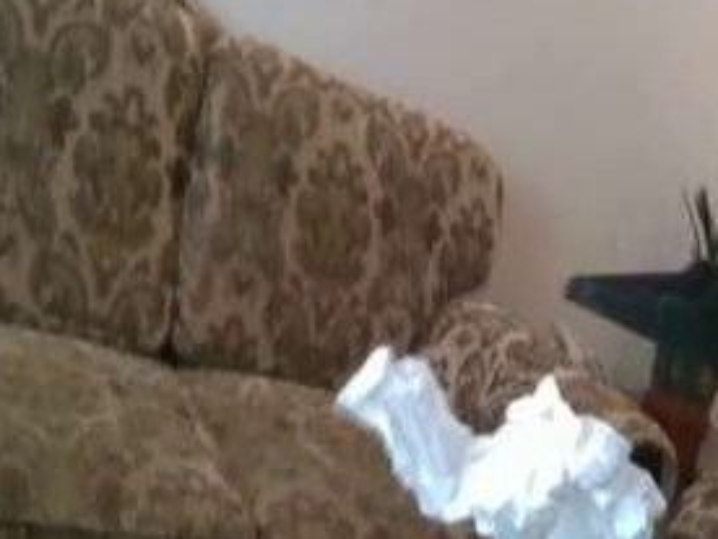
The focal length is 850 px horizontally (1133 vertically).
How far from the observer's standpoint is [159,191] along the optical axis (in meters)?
1.817

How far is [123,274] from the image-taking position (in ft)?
5.834

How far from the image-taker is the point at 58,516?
1176 mm

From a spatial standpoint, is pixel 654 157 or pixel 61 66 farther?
pixel 654 157

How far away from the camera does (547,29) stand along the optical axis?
2.476 metres

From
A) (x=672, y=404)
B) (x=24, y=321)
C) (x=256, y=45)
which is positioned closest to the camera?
(x=24, y=321)

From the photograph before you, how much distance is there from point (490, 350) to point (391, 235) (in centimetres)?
31.0

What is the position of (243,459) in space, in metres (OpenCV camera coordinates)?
(-0.193, 0.247, 1.507)

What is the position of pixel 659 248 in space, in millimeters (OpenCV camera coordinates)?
(1000, -58, 2708)

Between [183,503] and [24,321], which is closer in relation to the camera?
[183,503]

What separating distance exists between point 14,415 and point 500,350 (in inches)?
39.14

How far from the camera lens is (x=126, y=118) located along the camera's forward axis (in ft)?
5.852

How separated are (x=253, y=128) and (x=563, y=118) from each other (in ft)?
3.551

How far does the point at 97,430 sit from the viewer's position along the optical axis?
1.365m

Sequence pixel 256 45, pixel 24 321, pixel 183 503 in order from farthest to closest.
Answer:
pixel 256 45, pixel 24 321, pixel 183 503

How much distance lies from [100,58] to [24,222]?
0.275 meters

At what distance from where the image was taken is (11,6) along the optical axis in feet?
5.561

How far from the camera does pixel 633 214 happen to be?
2.730m

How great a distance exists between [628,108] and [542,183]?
36.3 cm

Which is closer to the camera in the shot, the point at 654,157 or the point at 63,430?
the point at 63,430

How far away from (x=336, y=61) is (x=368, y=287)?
0.507 m

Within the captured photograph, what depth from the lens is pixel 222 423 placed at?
1.622 meters

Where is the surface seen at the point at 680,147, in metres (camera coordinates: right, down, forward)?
(1.086, -0.316, 2.755)
